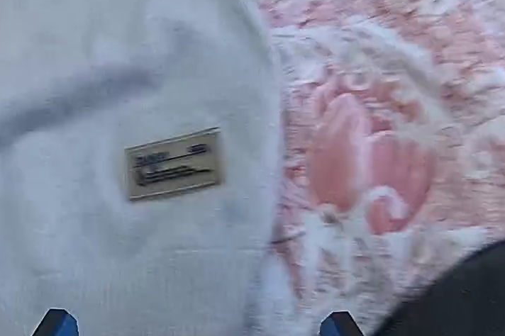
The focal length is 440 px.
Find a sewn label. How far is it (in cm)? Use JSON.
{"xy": [176, 162], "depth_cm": 18.6}
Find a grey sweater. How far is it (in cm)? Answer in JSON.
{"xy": [62, 110], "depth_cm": 21.2}
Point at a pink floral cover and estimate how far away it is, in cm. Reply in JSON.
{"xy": [416, 53], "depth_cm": 17.8}
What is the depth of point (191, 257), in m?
0.172
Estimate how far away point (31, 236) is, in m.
0.195
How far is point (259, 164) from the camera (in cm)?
18.1
